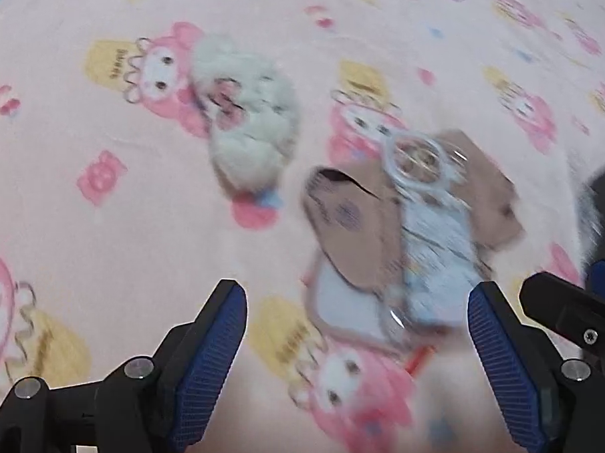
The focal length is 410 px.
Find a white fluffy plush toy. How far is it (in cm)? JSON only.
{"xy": [249, 103], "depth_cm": 22.6}
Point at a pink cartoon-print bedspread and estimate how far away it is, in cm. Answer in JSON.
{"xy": [27, 208], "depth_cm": 16.1}
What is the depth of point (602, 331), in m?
0.11
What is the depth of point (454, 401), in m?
0.22
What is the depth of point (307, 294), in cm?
21.7
